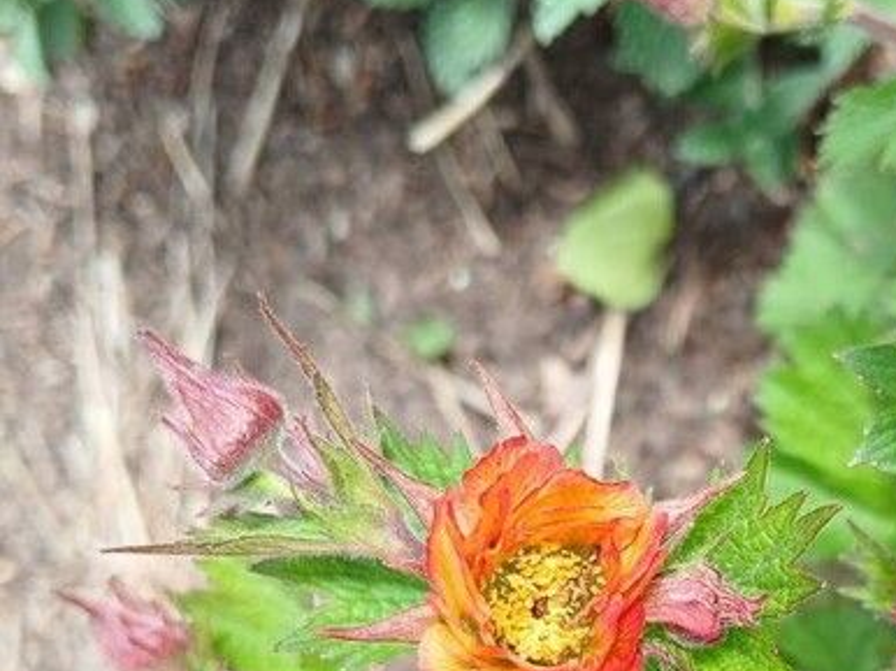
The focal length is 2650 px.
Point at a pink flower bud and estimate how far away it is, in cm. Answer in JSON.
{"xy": [214, 409], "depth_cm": 30.8}
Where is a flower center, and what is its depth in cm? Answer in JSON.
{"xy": [546, 602], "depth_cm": 31.2}
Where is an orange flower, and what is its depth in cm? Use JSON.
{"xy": [544, 597], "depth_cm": 31.2}
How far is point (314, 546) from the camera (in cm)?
31.2
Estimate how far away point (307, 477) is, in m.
0.315
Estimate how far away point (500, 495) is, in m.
0.296
